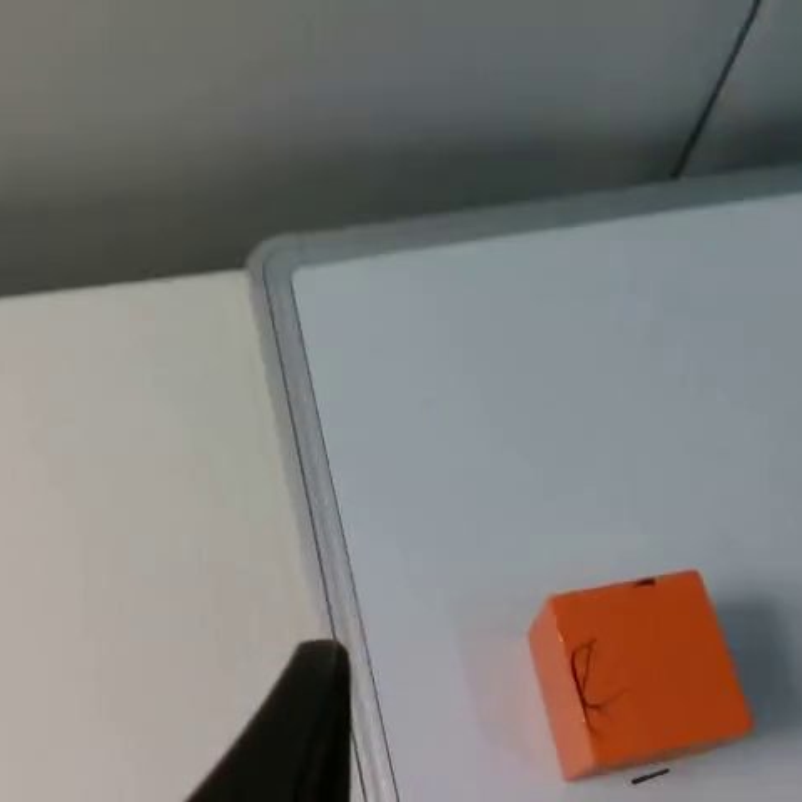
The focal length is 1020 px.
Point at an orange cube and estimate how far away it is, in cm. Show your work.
Position in the image: (642, 674)
Endpoints: (541, 694), (728, 648)
Size in pixels = sqrt((728 - 541)**2 + (694 - 648)**2) = 193 px
Real size ~ 6.6 cm
Depth = focal length * real size / size in pixels = 1020 * 6.6 / 193 = 34.9 cm
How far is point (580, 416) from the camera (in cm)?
42.2
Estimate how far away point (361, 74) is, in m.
0.429
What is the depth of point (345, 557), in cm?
38.9
